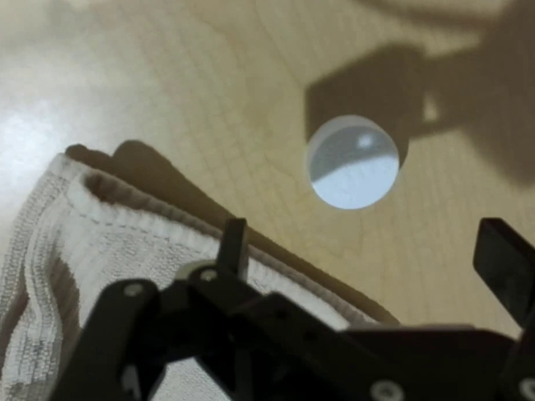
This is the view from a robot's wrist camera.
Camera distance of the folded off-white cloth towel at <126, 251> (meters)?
Estimated at 0.203 meters.
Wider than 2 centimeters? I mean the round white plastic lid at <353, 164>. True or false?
true
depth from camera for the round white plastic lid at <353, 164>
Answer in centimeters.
It's 20.1 centimeters away.
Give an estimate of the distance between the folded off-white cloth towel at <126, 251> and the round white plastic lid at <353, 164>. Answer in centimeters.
I get 11.6 centimeters.
